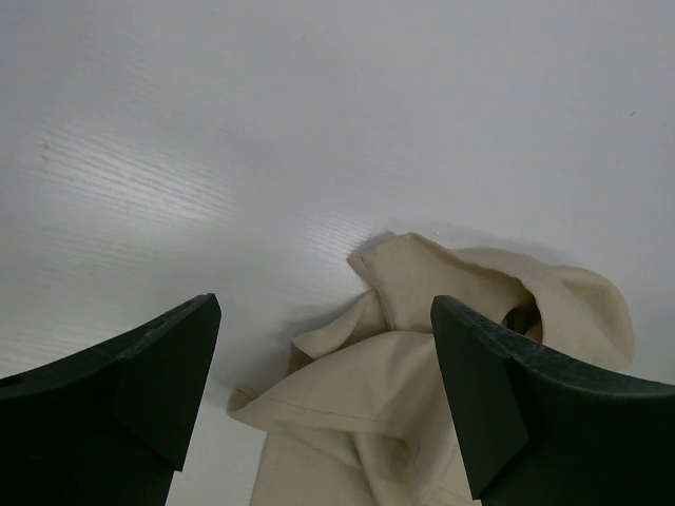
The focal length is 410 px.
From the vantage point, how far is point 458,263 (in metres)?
0.308

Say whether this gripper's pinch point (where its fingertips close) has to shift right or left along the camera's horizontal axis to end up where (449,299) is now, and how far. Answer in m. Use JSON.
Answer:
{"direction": "right", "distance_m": 0.042}

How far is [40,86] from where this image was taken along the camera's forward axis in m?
0.237

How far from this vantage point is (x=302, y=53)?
0.931 feet

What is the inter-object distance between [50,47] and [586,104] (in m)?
0.413

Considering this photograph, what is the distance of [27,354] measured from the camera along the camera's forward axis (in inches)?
9.56

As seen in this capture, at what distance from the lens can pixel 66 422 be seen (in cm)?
6.9

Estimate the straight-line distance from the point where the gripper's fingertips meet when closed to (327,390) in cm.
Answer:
13.2

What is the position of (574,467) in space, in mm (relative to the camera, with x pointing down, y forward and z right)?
(33, 64, 37)

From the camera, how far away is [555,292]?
10.79 inches

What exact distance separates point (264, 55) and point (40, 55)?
0.130 metres

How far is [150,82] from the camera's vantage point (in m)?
0.255

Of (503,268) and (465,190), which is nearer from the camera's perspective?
(503,268)

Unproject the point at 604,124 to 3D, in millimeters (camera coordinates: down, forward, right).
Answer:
(-124, 377, 244)

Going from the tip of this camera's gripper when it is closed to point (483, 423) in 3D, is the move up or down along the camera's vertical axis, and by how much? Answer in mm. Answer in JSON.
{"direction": "down", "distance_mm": 24}

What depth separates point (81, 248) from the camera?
248 mm

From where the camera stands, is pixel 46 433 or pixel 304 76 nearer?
pixel 46 433

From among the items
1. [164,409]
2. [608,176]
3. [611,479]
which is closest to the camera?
[611,479]

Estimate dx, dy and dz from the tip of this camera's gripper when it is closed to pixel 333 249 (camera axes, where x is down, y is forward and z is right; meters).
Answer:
(-0.023, 0.150, 0.001)

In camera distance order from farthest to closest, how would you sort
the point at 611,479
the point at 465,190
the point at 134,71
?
the point at 465,190
the point at 134,71
the point at 611,479

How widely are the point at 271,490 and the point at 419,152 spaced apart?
10.78 inches

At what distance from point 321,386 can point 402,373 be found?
61 millimetres

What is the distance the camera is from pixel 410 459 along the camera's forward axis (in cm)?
29.2

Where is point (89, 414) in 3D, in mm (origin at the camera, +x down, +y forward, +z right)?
(29, 75, -46)

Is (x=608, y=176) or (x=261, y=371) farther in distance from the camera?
(x=608, y=176)

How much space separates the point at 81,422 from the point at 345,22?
0.300 meters

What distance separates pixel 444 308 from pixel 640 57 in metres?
0.410
